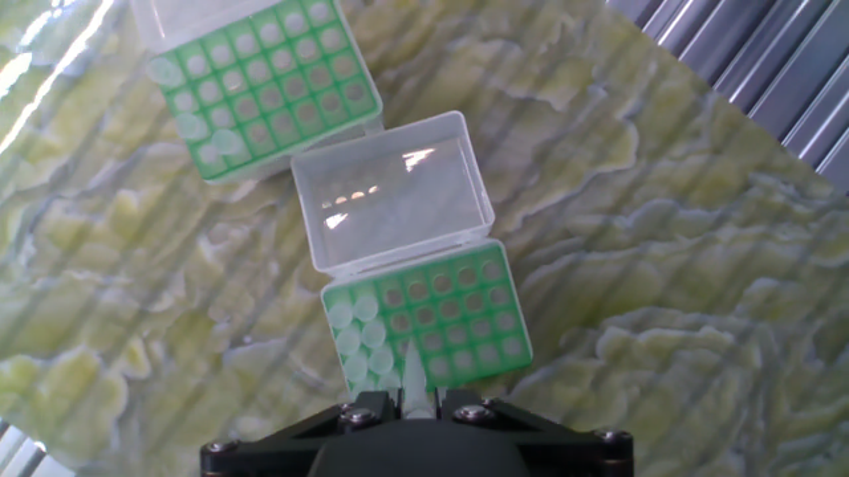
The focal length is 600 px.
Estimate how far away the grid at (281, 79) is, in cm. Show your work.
Physical size ≈ 12.0 cm
Opposite edges: (178, 125), (356, 47)
Size in the image = √((356 - 178)² + (125 - 47)²) = 194 px
Distance from the camera = focal length × physical size / size in the image = 600 × 12.0 / 194 = 37.1 cm
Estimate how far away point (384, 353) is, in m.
0.389
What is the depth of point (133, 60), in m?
0.503
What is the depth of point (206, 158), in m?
0.378
